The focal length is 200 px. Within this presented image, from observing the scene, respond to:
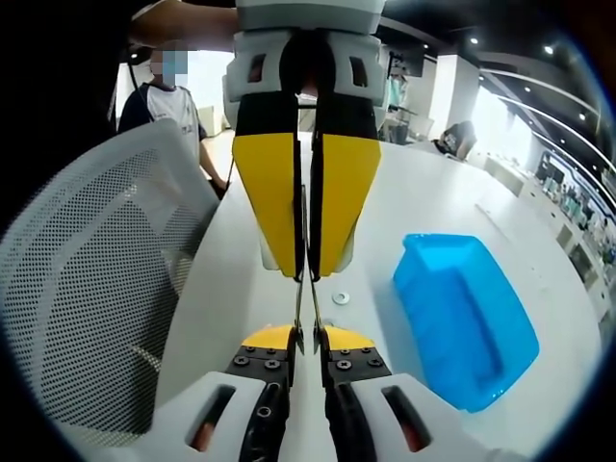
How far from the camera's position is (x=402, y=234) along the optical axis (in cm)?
26.4

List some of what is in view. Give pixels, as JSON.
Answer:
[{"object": "tweezers", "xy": [298, 309]}]

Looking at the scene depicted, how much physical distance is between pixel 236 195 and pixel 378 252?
9.03 inches

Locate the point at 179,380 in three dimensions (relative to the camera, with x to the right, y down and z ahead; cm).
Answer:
(-10.0, 11.1, 10.0)

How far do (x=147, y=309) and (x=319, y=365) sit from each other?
0.559 ft

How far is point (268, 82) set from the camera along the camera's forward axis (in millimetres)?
63

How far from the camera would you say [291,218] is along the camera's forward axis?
62 millimetres

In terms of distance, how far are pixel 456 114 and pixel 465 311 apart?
13.306 ft

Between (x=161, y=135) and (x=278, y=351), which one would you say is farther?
(x=161, y=135)

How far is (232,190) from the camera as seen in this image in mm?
319

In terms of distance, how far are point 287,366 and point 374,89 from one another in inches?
4.67

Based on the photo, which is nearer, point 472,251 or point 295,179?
point 295,179

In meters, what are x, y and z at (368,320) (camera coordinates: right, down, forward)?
(0.050, 0.076, 0.163)

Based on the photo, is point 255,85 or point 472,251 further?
point 472,251

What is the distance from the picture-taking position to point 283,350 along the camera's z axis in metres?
0.077

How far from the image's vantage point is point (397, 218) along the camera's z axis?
29.7 cm

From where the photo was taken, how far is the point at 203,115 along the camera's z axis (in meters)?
2.745

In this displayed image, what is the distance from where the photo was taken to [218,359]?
12.3 centimetres
